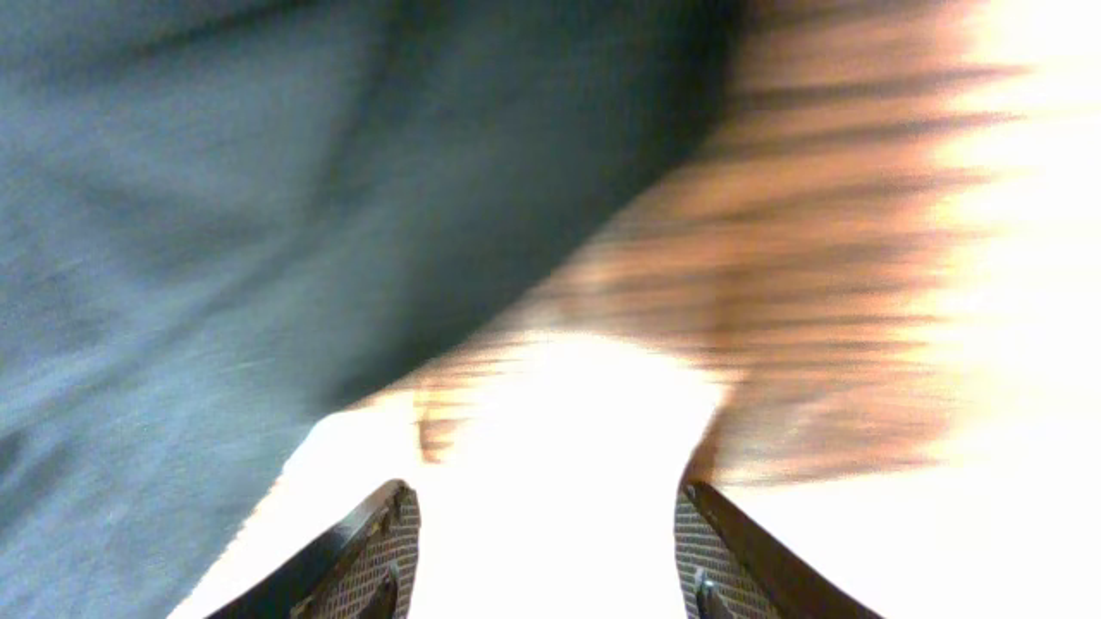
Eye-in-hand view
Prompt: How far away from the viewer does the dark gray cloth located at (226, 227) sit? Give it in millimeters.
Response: About 88mm.

